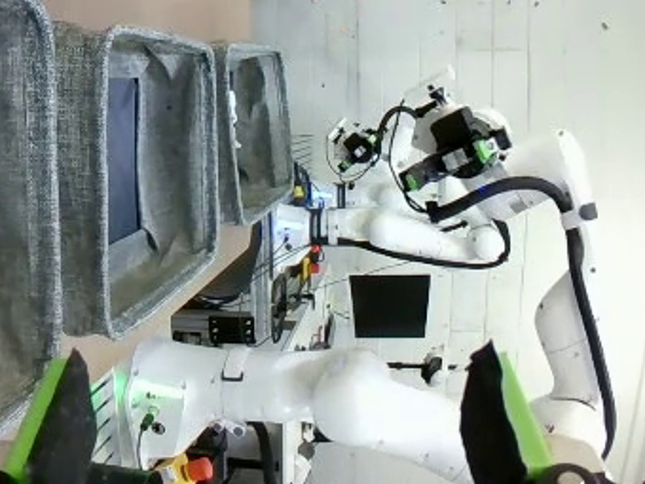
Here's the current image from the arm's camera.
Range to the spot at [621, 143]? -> About 347.6 cm.
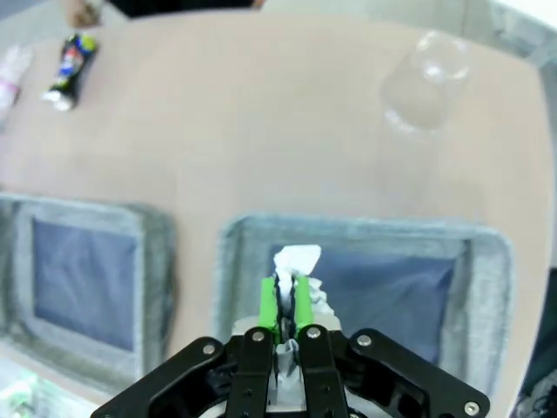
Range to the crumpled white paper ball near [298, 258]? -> About 15.8 cm.
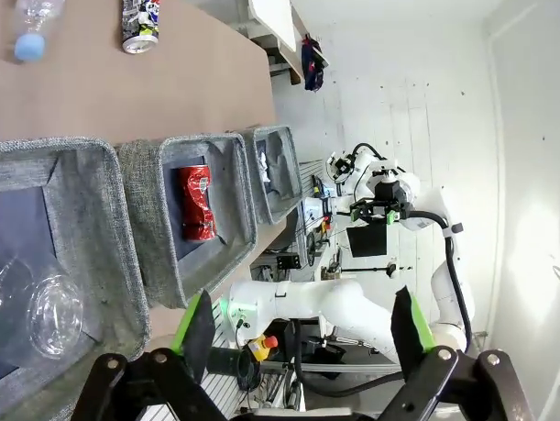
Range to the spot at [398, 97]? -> About 319.5 cm.
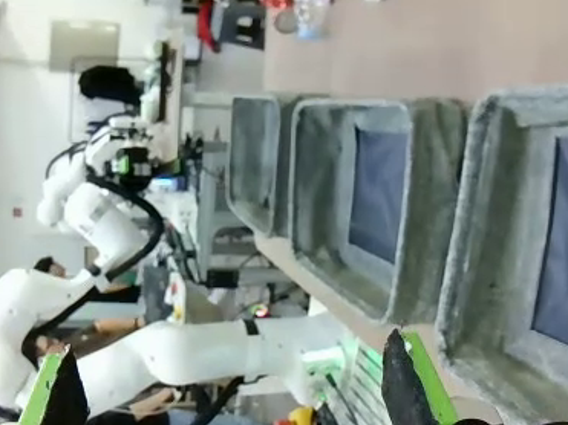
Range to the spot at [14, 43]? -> About 536.3 cm.
